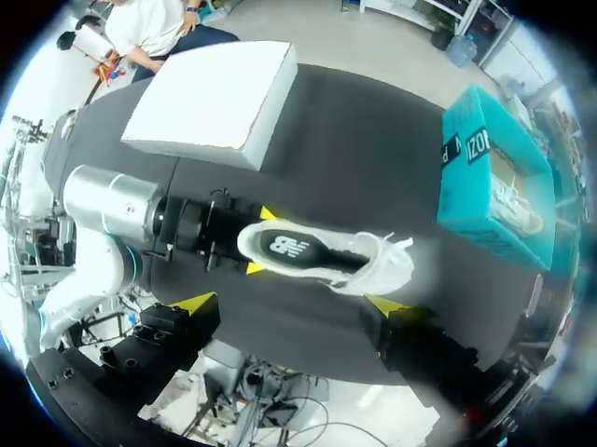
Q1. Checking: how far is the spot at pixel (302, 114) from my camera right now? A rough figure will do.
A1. Estimated at 37 cm.

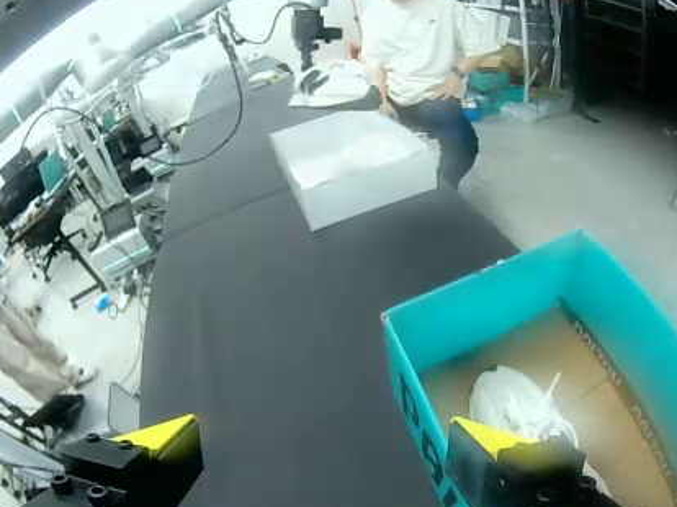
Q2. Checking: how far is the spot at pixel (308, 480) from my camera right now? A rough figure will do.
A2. Estimated at 35 cm.

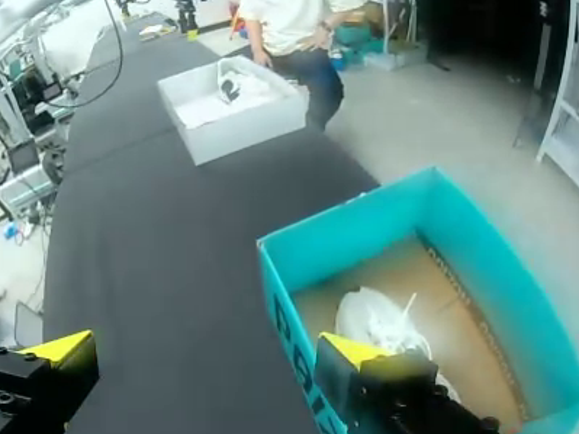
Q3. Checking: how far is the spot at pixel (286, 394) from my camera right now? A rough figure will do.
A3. Estimated at 35 cm.

